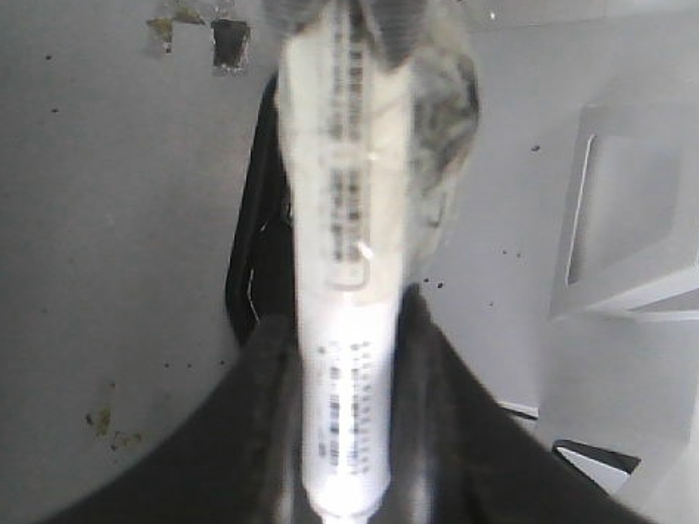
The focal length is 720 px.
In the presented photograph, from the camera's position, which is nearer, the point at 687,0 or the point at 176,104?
the point at 687,0

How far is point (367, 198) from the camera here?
3.49 inches

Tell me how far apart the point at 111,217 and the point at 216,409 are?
942 mm

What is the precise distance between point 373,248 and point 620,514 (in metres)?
0.04

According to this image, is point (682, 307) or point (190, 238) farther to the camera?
point (190, 238)

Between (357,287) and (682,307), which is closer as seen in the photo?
(357,287)

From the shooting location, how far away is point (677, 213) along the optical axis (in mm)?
330

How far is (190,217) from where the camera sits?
1002 millimetres

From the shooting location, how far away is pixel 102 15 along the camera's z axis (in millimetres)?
950

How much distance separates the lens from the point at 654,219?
0.44 meters

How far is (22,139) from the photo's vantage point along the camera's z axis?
0.94 metres

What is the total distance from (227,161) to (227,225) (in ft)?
0.29

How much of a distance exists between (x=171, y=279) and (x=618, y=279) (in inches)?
28.40

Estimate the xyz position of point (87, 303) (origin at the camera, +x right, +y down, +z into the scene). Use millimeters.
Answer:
(-349, 54, 977)

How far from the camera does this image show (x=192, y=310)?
1.01 metres

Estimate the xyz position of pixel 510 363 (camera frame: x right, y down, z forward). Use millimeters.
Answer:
(125, 78, 566)

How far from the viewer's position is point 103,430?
1002mm
